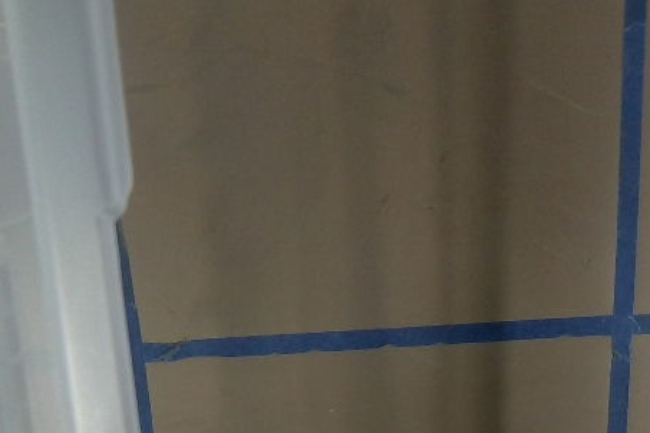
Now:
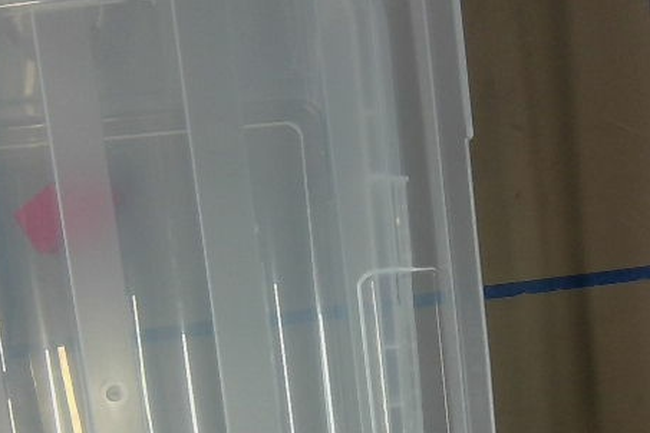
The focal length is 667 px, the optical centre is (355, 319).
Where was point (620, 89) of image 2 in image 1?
[564, 43]
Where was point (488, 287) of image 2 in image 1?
[335, 334]
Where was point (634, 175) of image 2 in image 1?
[572, 181]
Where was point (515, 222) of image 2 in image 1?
[385, 241]
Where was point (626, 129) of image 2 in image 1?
[567, 108]
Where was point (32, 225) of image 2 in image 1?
out of view
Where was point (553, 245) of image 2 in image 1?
[439, 279]
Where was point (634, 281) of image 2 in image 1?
[555, 338]
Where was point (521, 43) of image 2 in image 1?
out of view
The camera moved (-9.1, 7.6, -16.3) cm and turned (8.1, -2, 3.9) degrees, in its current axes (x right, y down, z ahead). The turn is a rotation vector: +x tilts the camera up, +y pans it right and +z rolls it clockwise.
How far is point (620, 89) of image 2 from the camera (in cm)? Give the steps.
Match in image 1: (564, 43)
Lens distortion: small
Without the rotation = (564, 43) rotated by (-8.1, 2, -3.9) degrees = (564, 132)
Shift in x = 564 - 620 = -56 px
Pixels from centre = 564 - 355 = 209 px
Depth = (focal length * move right - pixels from centre * move ahead) / shift = (667 * (-9.1) - 209 * (-16.3)) / (-56) = (-6069.7 - (-3406.7)) / (-56) = -2663 / (-56) = 47.6 cm
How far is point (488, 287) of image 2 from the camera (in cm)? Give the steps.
Match in image 1: (335, 334)
Lens distortion: small
Without the rotation = (335, 334) rotated by (-8.1, 2, -3.9) degrees = (363, 430)
Shift in y = 430 - 287 = 143 px
Pixels from centre = 430 - 319 = 111 px
Depth = (focal length * move down - pixels from centre * move ahead) / shift = (667 * 7.6 - 111 * (-16.3)) / 143 = (5069.2 - (-1809.3)) / 143 = 6878.5 / 143 = 48.1 cm
